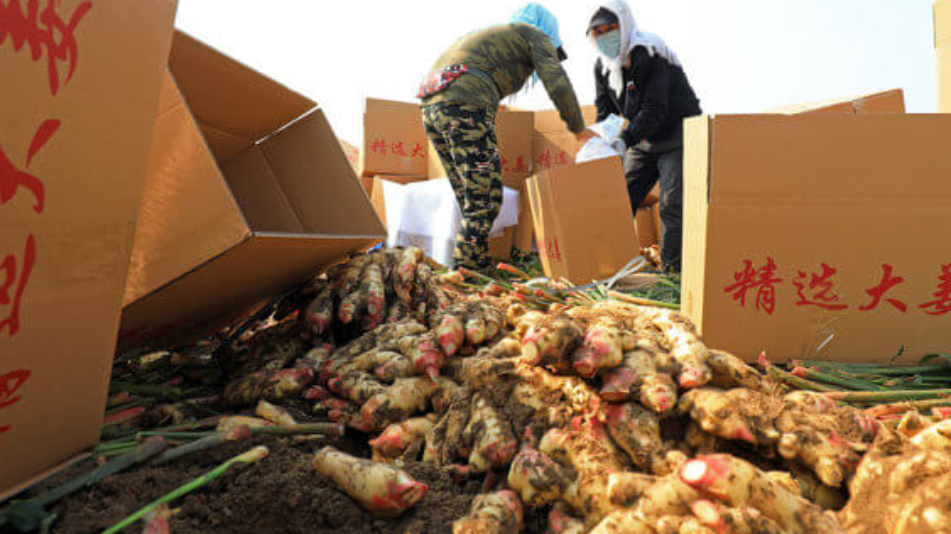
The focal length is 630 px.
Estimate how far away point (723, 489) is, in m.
1.071
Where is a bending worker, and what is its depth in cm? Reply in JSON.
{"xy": [646, 114], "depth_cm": 293.9}
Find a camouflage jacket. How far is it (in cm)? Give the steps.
Pixel: (507, 70)
Opposite edges: (436, 59), (570, 81)
Span in the image = √((570 - 436)² + (81 - 59)²) = 136 px
Physical span ≈ 61.5 cm
Depth = focal length · physical span / span in the image = 630 · 61.5 / 136 = 284.9 cm
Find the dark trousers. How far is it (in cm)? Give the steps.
Pixel: (669, 191)
Opposite edges: (647, 142), (676, 271)
Span in the image = √((676 - 647)² + (271 - 142)²) = 132 px
Physical span ≈ 62.5 cm
Depth = focal length · physical span / span in the image = 630 · 62.5 / 132 = 298.3 cm
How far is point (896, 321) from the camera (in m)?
1.710
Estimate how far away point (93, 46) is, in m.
1.163
